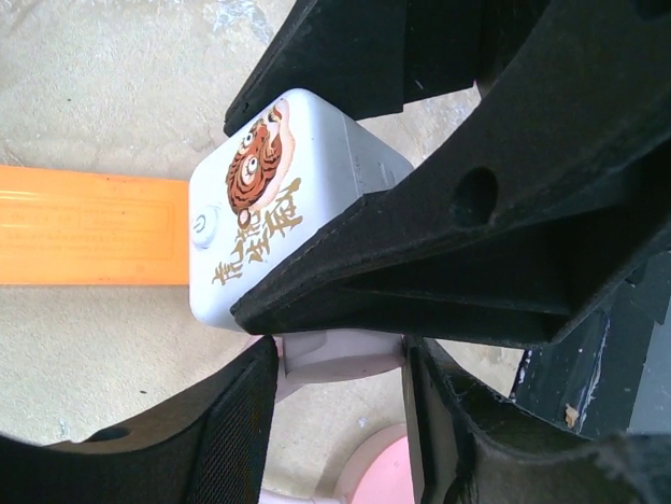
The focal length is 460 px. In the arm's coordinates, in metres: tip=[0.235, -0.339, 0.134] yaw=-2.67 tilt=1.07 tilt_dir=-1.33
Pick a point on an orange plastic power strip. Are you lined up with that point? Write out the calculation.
Orange plastic power strip: at (11, 225)
Going straight down, the gripper lands at: (346, 338)
Error right in the picture: about -0.116 m
Error up in the picture: about 0.045 m
Picture right, in the arm's axes = (cos(yaw), sin(yaw)) = (cos(-2.67), sin(-2.67)) = (-0.891, -0.454)
Picture up, in the arm's axes = (-sin(yaw), cos(yaw)) = (0.454, -0.891)
Move = error right * picture right + error up * picture up = -0.116 * (-0.891, -0.454) + 0.045 * (0.454, -0.891) = (0.124, 0.013) m
Target = tip + move = (0.235, -0.339) + (0.124, 0.013) = (0.359, -0.326) m
Length of the move = sqrt(0.124^2 + 0.013^2) = 0.125 m
Lined up (within 0.02 m)? 0.125 >= 0.02, so no
